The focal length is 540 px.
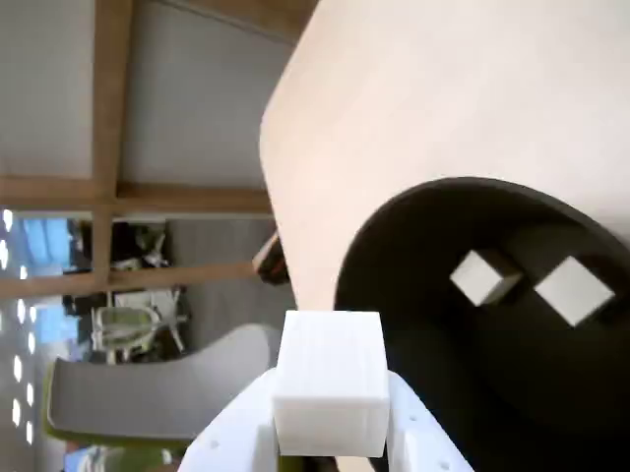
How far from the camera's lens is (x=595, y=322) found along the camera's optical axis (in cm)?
21.0

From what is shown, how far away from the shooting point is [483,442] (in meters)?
0.230

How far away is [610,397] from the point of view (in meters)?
0.199

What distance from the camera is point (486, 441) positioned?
0.231m

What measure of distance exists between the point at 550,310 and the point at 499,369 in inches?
1.77

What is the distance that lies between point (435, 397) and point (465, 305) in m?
0.051

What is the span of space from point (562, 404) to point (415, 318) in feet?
0.295

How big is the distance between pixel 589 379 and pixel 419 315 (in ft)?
0.317

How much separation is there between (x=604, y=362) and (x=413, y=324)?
104mm

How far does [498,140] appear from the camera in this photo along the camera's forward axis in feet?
0.869

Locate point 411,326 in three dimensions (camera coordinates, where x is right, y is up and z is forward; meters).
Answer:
(0.029, -0.048, 0.273)

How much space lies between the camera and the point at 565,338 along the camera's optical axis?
0.224m

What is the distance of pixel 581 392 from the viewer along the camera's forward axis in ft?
0.701

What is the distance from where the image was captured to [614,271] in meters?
0.196

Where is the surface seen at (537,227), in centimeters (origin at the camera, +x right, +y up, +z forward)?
(8.4, 0.2, 23.7)

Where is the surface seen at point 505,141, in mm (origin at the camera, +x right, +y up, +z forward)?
(76, 46, 261)

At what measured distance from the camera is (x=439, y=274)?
26.3 cm

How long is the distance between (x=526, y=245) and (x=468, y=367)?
74 millimetres
